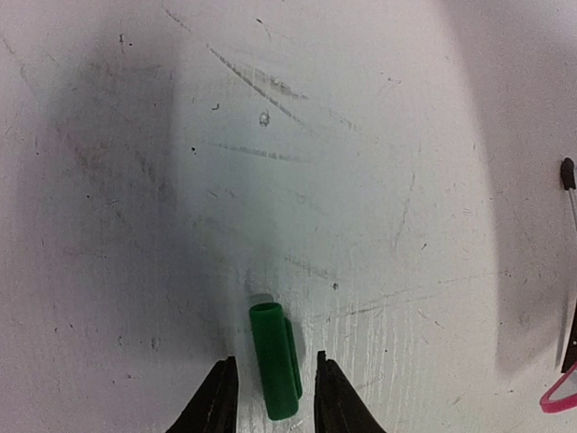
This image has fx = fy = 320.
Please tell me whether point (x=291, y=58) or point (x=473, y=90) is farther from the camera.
Point (x=473, y=90) is the more distant one.
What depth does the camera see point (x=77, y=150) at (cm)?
Point (x=77, y=150) sits about 9.0 cm away.
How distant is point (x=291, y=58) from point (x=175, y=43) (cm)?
It's about 4.5 cm.
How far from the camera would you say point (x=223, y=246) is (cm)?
About 10.4 cm.
